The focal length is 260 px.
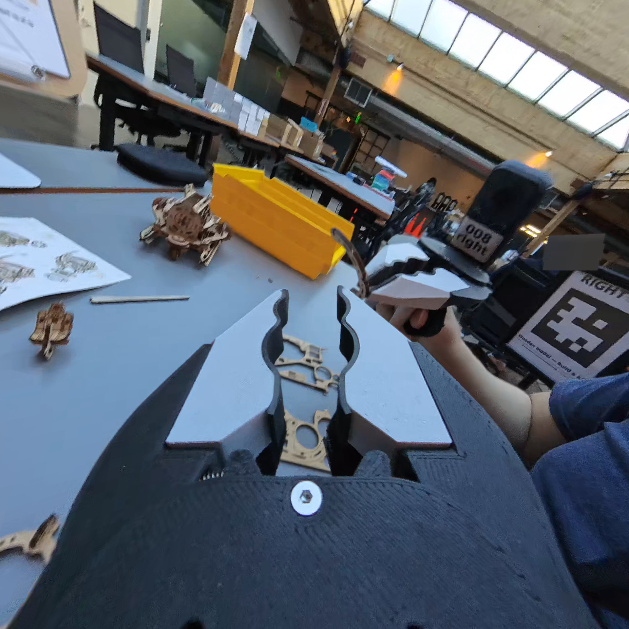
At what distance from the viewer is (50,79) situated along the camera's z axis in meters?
0.321

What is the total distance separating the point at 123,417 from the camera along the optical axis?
0.654ft

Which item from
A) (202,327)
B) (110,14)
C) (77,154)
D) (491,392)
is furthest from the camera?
(110,14)

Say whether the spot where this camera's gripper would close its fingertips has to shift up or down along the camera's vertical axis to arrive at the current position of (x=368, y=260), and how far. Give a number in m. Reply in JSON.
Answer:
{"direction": "up", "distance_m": 0.400}

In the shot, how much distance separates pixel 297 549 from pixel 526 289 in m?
2.321

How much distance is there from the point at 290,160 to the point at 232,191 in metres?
1.351

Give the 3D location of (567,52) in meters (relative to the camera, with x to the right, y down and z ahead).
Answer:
(2.772, -2.869, 2.891)

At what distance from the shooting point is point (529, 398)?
1.233ft

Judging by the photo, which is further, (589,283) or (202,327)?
(589,283)

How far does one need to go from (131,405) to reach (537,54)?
289.12 inches

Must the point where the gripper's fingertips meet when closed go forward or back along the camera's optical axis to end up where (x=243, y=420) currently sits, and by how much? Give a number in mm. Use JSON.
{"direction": "back", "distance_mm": 84}

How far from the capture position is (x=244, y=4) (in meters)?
3.403

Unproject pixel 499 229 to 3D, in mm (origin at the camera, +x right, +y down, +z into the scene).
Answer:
(161, -74, 230)

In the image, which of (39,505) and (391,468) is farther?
(39,505)

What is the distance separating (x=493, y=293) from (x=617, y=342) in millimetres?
1605

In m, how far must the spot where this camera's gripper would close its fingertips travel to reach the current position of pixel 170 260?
0.313

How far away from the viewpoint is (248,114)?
9.346 feet

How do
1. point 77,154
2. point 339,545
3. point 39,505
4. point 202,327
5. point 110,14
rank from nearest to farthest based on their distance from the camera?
1. point 339,545
2. point 39,505
3. point 202,327
4. point 77,154
5. point 110,14

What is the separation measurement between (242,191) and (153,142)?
8.989 feet

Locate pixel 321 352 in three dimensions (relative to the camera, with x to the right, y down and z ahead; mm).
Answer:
(10, 54, 374)

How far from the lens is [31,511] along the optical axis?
5.68 inches

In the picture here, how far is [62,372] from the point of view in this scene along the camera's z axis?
20.4 centimetres

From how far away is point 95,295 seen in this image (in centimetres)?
27.4

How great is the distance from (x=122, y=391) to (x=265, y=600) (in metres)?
0.230

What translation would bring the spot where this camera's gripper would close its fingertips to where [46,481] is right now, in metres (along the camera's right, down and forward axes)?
(-0.157, 0.113, 0.003)

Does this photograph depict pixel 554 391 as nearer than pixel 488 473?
No

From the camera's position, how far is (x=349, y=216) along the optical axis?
1.908m
